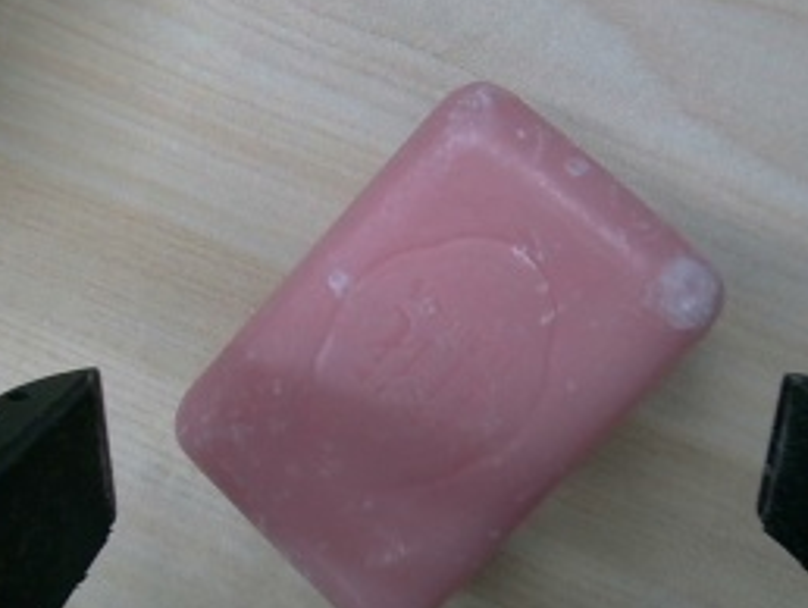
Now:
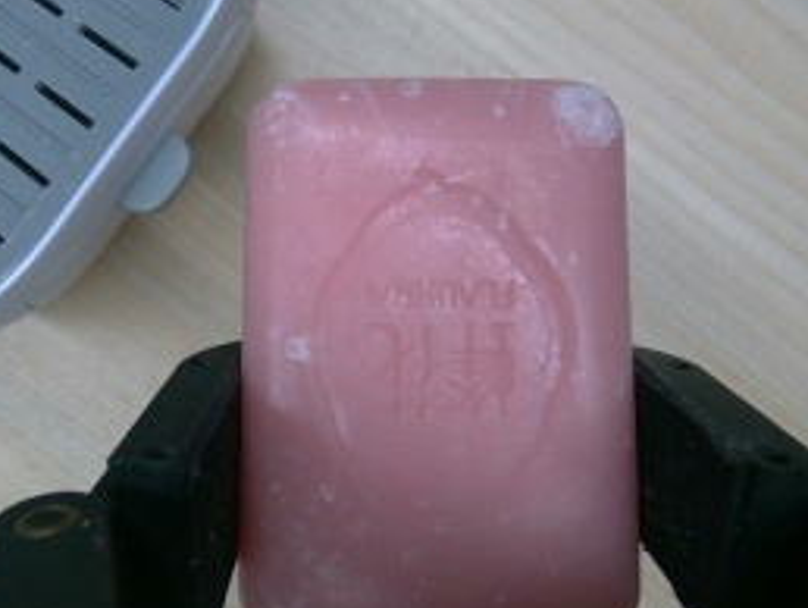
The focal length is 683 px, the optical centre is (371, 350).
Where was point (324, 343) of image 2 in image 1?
moved
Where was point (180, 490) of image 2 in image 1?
on the gripper
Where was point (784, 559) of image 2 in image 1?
on the gripper
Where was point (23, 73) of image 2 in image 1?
out of view
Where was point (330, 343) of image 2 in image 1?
moved
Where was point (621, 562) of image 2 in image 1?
moved
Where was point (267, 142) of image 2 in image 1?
moved
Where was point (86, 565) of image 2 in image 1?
on the gripper
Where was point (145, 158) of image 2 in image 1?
out of view
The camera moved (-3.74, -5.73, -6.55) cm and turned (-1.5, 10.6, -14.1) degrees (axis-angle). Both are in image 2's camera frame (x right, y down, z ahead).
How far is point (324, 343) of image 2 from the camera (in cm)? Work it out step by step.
Same point in image 1: it moved, so can't triangulate
Depth ≈ 8.5 cm
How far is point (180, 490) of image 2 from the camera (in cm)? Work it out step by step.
Same point in image 1: it moves with the camera, so can't triangulate
Depth ≈ 6.8 cm
